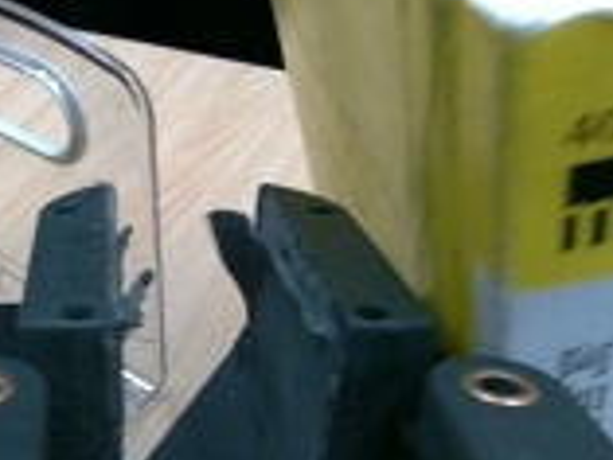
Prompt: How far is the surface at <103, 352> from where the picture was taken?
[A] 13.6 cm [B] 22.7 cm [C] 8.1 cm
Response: C

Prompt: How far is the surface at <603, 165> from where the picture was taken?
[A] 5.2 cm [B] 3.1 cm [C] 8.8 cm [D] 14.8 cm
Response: C

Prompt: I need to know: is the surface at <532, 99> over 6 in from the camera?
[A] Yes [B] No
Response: B

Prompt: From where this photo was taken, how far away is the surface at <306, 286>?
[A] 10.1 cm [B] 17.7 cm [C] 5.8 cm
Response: A

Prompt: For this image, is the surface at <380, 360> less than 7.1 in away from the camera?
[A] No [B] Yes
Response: B

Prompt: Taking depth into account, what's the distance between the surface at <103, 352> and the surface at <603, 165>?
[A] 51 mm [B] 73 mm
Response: A

